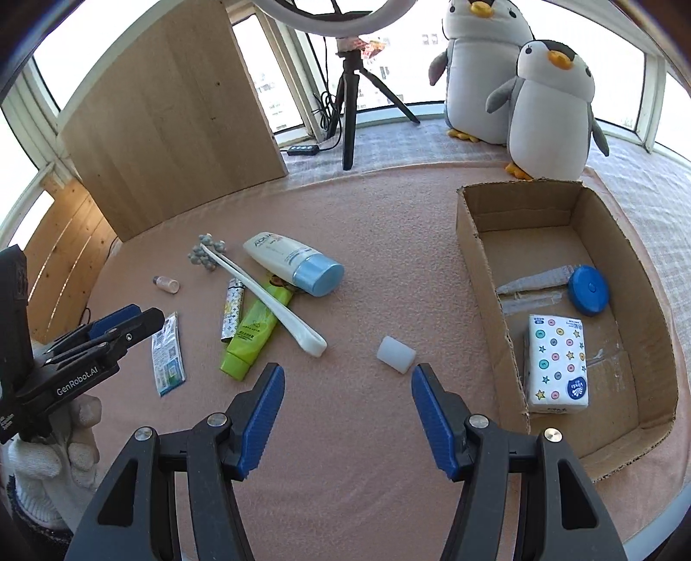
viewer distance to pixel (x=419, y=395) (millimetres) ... 103
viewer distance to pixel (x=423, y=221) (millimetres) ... 285
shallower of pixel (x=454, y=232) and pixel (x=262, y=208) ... pixel (x=454, y=232)
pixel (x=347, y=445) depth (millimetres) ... 193
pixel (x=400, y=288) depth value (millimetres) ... 252
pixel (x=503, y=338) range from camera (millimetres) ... 150
